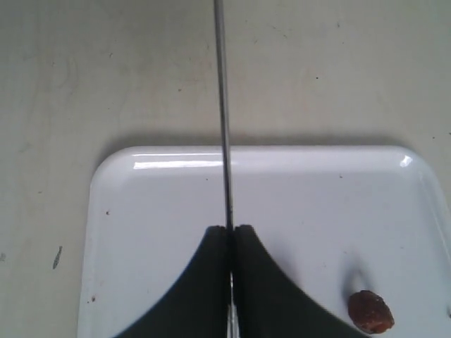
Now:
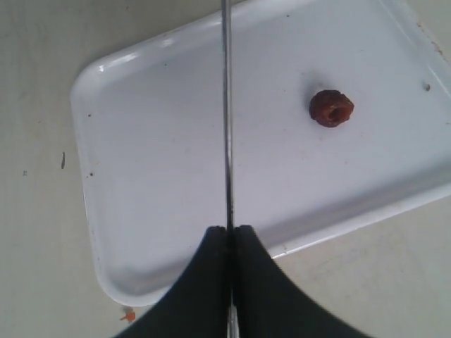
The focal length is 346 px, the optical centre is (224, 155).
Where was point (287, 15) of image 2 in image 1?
[342, 177]
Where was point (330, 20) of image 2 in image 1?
[380, 202]
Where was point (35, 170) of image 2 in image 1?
[18, 260]
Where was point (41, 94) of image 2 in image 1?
[53, 156]
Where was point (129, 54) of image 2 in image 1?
[173, 154]
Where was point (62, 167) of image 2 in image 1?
[54, 267]
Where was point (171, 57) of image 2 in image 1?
[216, 173]
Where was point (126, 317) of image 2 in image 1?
out of view
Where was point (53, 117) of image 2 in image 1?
[60, 194]
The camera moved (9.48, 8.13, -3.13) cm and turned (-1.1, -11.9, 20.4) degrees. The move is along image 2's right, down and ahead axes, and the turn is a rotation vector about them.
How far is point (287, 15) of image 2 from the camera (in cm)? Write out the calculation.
Match in image 1: (342, 177)
Lens distortion: small
With the camera's turn undone = (342, 177) rotated by (1.1, 11.9, -20.4) degrees = (427, 112)
Shift in x = 427 - 287 = 140 px
Pixels from centre = 427 - 224 = 203 px
Depth = (focal length · move right - pixels from centre · move ahead) / shift = (346 · 9.48 - 203 · (-3.13)) / 140 = (3280.08 - (-635.39)) / 140 = 3915.47 / 140 = 28.0 cm
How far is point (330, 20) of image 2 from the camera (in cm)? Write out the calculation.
Match in image 1: (380, 202)
Lens distortion: small
With the camera's turn undone = (380, 202) rotated by (1.1, 11.9, -20.4) degrees = (482, 123)
Shift in x = 482 - 330 = 152 px
Pixels from centre = 482 - 224 = 258 px
Depth = (focal length · move right - pixels from centre · move ahead) / shift = (346 · 9.48 - 258 · (-3.13)) / 152 = (3280.08 - (-807.54)) / 152 = 4087.62 / 152 = 26.9 cm
